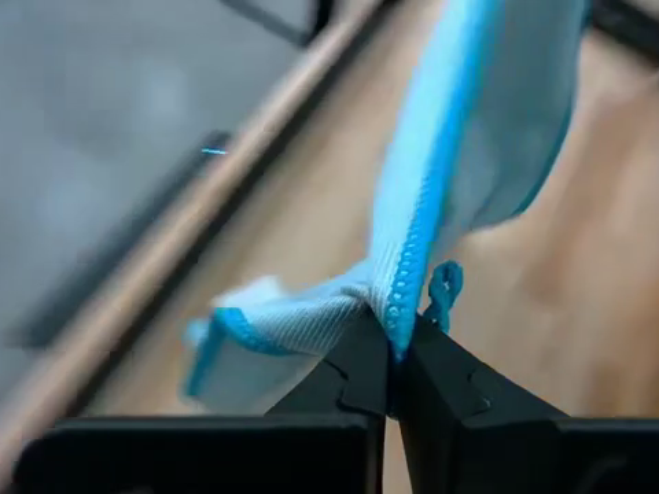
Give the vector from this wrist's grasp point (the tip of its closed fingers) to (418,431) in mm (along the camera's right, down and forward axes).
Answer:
(-1, 13, -31)

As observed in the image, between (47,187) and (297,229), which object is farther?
(47,187)

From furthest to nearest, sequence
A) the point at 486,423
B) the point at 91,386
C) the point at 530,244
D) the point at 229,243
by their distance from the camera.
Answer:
1. the point at 530,244
2. the point at 229,243
3. the point at 91,386
4. the point at 486,423

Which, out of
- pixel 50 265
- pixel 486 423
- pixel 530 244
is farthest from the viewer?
pixel 50 265

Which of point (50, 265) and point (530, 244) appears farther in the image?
point (50, 265)

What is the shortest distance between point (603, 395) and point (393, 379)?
0.365 metres

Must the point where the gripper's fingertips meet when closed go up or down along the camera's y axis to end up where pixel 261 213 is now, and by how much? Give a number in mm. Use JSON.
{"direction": "up", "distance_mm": 48}

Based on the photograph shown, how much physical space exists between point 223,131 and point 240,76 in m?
0.223

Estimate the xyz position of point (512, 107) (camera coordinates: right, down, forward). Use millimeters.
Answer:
(57, -43, 135)

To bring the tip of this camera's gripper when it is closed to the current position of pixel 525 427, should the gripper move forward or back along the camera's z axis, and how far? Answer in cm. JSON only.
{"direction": "back", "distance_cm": 6.8}

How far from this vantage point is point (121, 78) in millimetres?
1372

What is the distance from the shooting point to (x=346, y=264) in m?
0.365

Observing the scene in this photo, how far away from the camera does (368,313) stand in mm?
101

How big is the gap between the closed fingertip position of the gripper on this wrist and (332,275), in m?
0.252

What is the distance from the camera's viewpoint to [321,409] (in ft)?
0.196

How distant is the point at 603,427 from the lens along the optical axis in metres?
0.034

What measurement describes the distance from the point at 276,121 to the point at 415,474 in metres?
0.352

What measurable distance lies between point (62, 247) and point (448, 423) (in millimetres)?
1297

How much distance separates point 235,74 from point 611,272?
1324 mm

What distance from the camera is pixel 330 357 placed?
0.076 metres

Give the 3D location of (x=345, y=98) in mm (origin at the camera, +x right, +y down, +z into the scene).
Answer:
(16, -144, 429)

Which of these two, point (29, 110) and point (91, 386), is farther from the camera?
point (29, 110)

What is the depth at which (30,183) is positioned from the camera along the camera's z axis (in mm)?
1207

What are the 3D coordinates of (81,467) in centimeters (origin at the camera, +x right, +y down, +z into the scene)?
(-2.0, 1.8, 3.6)

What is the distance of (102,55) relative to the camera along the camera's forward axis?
139.3 cm

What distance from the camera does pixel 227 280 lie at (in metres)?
0.343

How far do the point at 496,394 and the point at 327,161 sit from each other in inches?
13.85
